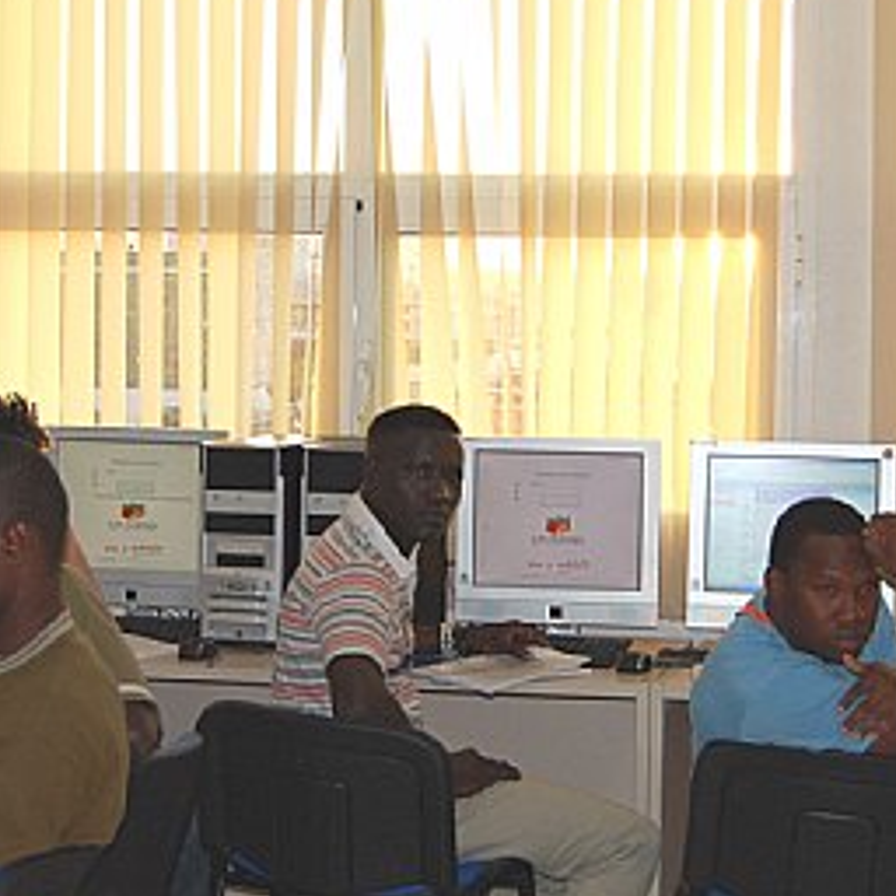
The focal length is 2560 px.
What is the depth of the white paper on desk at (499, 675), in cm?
523.8
